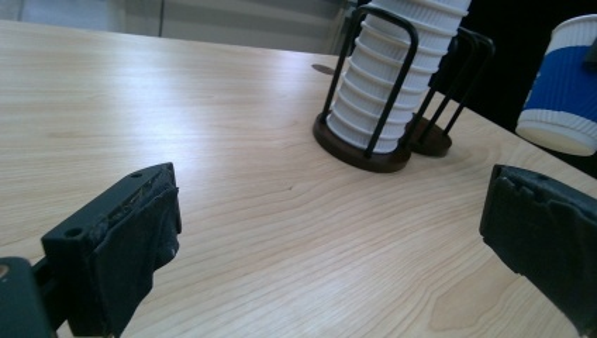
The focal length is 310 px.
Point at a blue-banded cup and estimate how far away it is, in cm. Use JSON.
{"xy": [568, 85], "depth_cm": 23.4}
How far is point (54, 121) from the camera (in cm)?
22.3
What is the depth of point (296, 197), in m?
0.230
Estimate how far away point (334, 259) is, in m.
0.190
